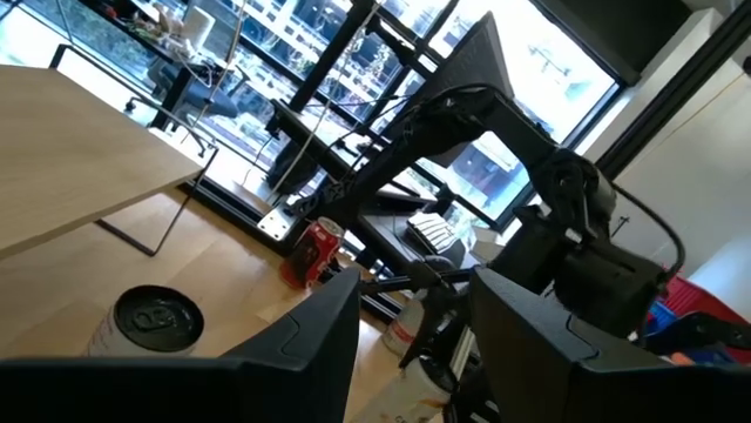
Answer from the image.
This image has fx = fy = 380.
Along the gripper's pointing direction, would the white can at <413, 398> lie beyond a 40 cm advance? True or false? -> false
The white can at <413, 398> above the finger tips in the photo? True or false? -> false
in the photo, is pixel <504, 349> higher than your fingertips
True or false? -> false
